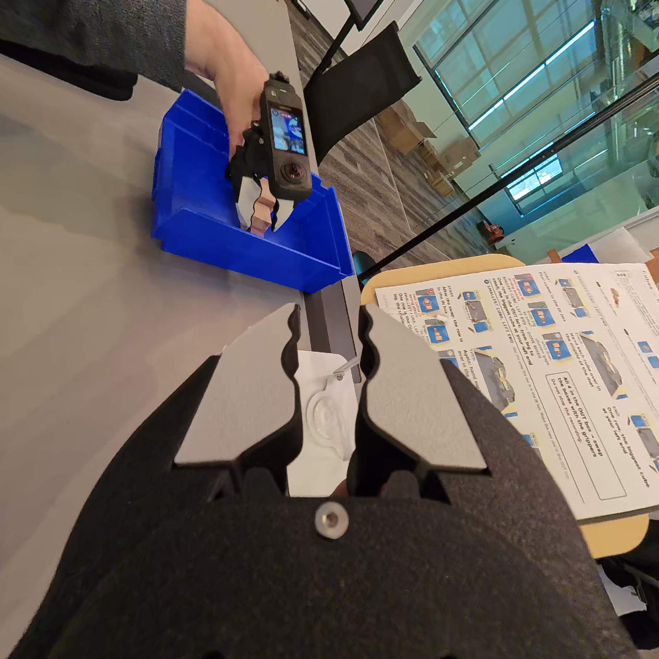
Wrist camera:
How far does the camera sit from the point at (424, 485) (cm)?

6.4 centimeters

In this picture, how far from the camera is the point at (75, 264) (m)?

0.300 meters

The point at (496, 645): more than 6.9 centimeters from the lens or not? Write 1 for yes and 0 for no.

0

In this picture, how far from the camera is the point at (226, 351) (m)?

0.094 meters

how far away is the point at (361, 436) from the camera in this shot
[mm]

76 millimeters

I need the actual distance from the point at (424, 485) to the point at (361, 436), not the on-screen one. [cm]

1.9 centimeters

